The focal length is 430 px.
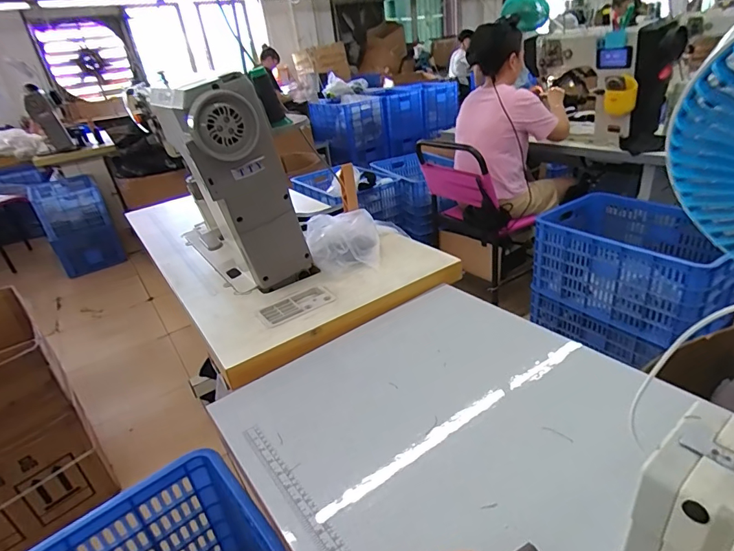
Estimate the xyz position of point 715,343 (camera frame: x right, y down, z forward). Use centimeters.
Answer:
(75.9, 14.7, 93.5)

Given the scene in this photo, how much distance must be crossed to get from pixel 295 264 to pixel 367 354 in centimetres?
30.4

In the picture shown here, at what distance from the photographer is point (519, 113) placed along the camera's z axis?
1823mm

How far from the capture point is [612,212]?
1.743 metres

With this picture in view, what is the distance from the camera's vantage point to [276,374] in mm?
750

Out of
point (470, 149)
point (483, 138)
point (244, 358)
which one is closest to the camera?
point (244, 358)

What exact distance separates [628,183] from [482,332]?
162.3cm

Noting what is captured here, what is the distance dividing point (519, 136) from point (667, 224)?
2.201 feet

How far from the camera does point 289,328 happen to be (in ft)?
2.660

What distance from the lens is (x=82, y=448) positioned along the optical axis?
4.397 ft

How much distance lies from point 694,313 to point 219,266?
136.8cm

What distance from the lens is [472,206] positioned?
1.859 metres

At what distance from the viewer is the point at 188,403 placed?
1765mm

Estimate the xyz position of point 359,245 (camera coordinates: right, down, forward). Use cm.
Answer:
(-1.7, -7.0, 100.3)

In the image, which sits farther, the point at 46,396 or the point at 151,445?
the point at 151,445

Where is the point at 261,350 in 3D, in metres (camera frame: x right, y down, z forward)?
(-0.185, 0.133, 0.759)

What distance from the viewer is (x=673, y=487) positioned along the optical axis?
0.854 feet

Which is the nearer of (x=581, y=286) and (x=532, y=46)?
(x=581, y=286)

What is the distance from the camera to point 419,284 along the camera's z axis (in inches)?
36.24

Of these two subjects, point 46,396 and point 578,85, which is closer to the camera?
point 46,396

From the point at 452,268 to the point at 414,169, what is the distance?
6.422 feet

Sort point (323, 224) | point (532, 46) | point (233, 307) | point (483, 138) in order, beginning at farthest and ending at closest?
point (532, 46)
point (483, 138)
point (323, 224)
point (233, 307)

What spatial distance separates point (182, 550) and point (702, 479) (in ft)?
2.998
